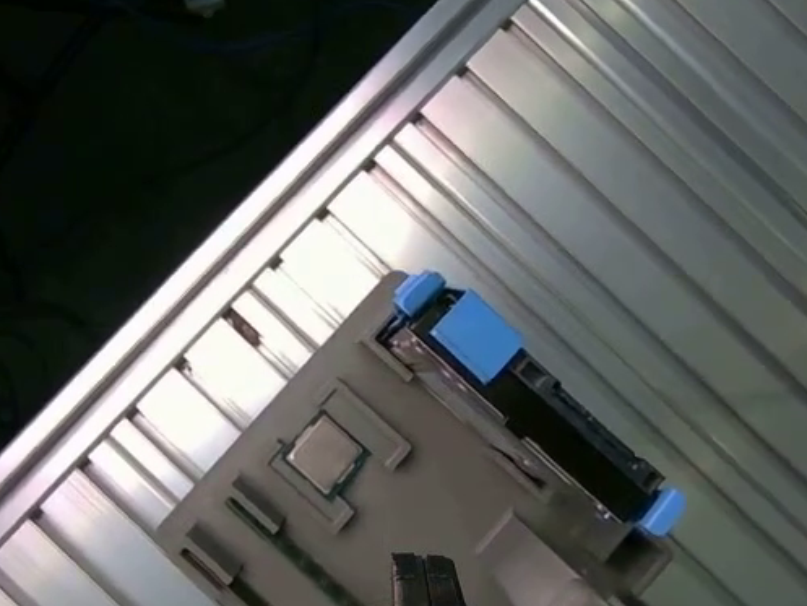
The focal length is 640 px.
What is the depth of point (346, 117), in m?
0.378
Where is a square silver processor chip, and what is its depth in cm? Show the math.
Pixel: (327, 452)
Edge pixels: (304, 477), (344, 432)
Apparent size = sqrt((344 - 304)**2 + (477 - 432)**2) = 60 px
Physical size ~ 3.3 cm
Distance from the camera = focal length * physical size / apparent size = 640 * 3.3 / 60 = 35.2 cm
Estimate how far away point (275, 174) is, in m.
0.375
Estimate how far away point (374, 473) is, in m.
0.362
